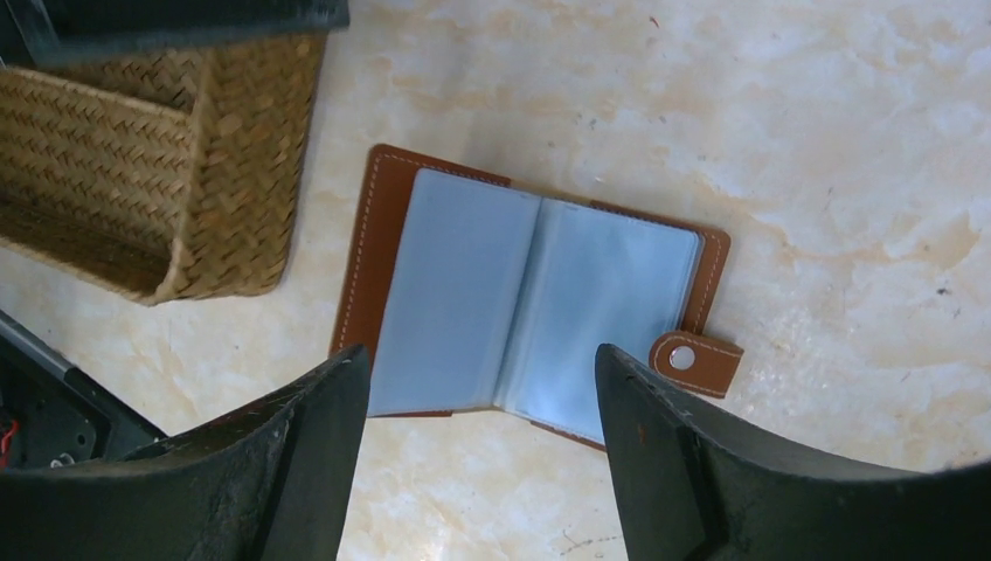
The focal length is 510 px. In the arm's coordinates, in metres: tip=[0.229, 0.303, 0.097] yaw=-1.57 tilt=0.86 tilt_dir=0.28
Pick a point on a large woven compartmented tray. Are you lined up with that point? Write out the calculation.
Large woven compartmented tray: pixel (153, 143)
Where the gripper would land if lowered vertically: (536, 323)
Offset right in the picture: about -0.210 m
Offset up in the picture: about 0.089 m
Picture right, in the arm's axes = (cos(yaw), sin(yaw)) = (cos(-1.57), sin(-1.57)) = (0.001, -1.000)
Picture up, in the arm's axes = (-sin(yaw), cos(yaw)) = (1.000, 0.001)
Move = offset right * picture right + offset up * picture up = -0.210 * (0.001, -1.000) + 0.089 * (1.000, 0.001) = (0.089, 0.210) m
New position = tip + move = (0.229, 0.303) + (0.089, 0.210) = (0.318, 0.513) m
Distance to move = sqrt(0.089^2 + 0.210^2) = 0.228 m
Lined up (within 0.02 m)? 0.228 >= 0.02, so no
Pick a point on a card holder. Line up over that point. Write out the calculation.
Card holder: pixel (697, 359)
Where the gripper would land if lowered vertically: (536, 323)
Offset right in the picture: about 0.064 m
Offset up in the picture: about -0.010 m
Picture right, in the arm's axes = (cos(yaw), sin(yaw)) = (cos(-1.57), sin(-1.57)) = (0.001, -1.000)
Picture up, in the arm's axes = (-sin(yaw), cos(yaw)) = (1.000, 0.001)
Move = offset right * picture right + offset up * picture up = 0.064 * (0.001, -1.000) + (-0.010) * (1.000, 0.001) = (-0.010, -0.064) m
New position = tip + move = (0.229, 0.303) + (-0.010, -0.064) = (0.219, 0.239) m
Distance to move = sqrt((-0.010)^2 + (-0.064)^2) = 0.065 m
Lined up before moving (within 0.02 m)? 0.065 >= 0.02, so no
